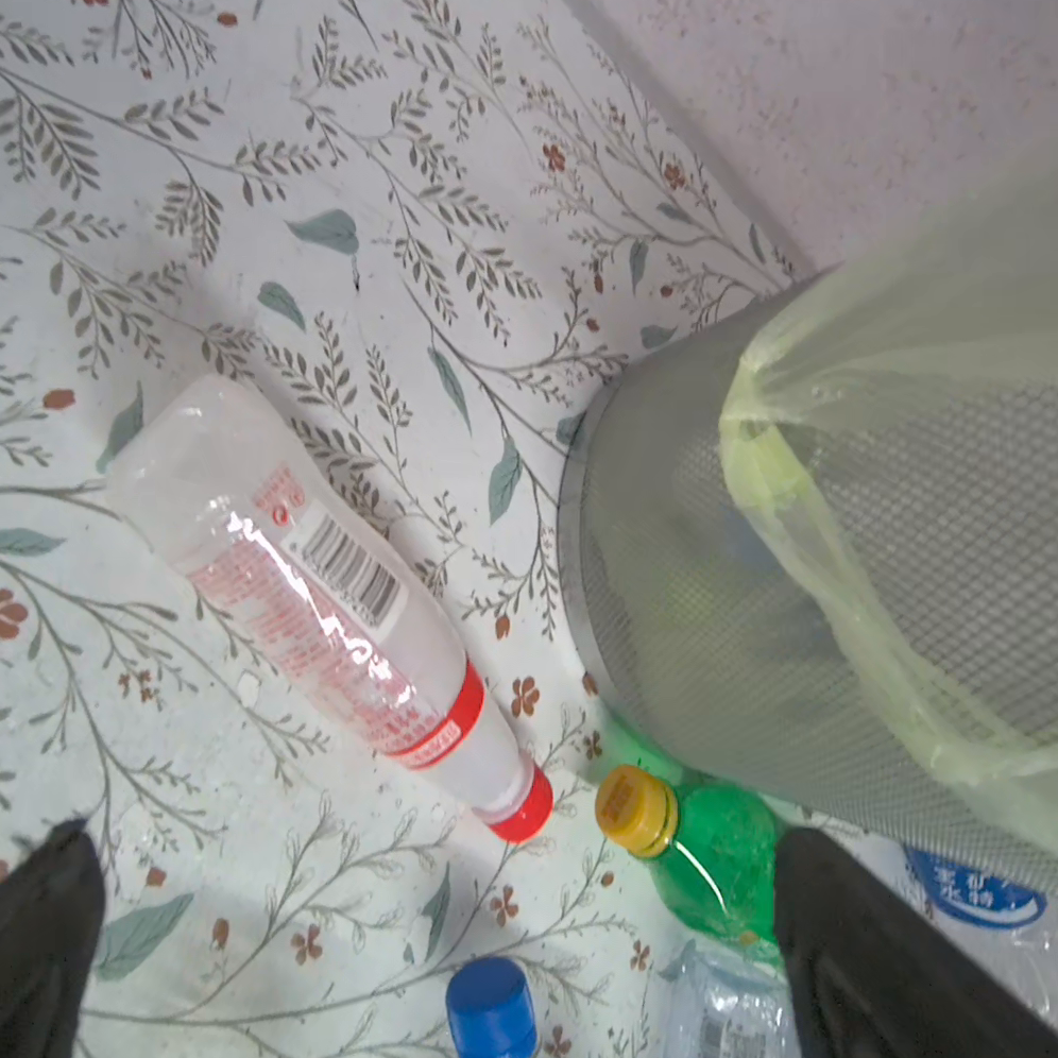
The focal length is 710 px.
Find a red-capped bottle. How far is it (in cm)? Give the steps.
Location: (337, 603)
Opposite edges: (289, 676), (409, 566)
Size in pixels = √((409 - 289)² + (676 - 566)²) = 163 px
Real size ≈ 4.9 cm
Distance from the camera = focal length · real size / size in pixels = 710 · 4.9 / 163 = 21.3 cm
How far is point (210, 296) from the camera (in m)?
0.269
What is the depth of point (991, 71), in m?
0.376
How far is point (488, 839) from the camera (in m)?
0.295
